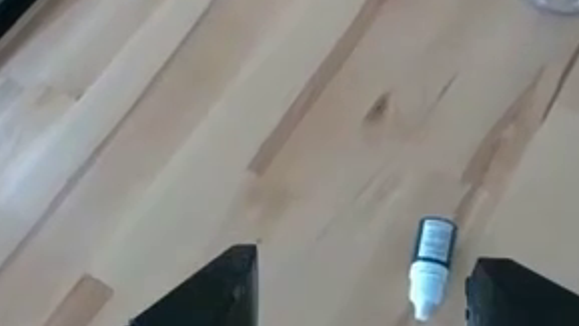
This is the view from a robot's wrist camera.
Input: What's the length of the vector from pixel (161, 263) to pixel (443, 125) in cm? Answer in JSON.
Output: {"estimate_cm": 17.1}
Input: Pixel (153, 129): how much farther than pixel (471, 259) in cm? Answer in JSON.
Output: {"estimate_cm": 8.4}
Input: Work out how far pixel (161, 263) is from the camera's viewpoint. In cm, please. Answer in JSON.
Output: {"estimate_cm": 35.2}
Input: Find the distance between pixel (223, 201) and the camera. In cm, please. Answer in JSON.
Output: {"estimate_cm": 36.3}
Input: Estimate, in the real 3D scene, the distance from pixel (153, 129) to pixel (223, 201). In cm, please. Answer in JSON.
Output: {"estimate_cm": 7.2}
Input: What's the distance to pixel (443, 125) from the camera position in cm? Answer in JSON.
Output: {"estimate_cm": 35.5}
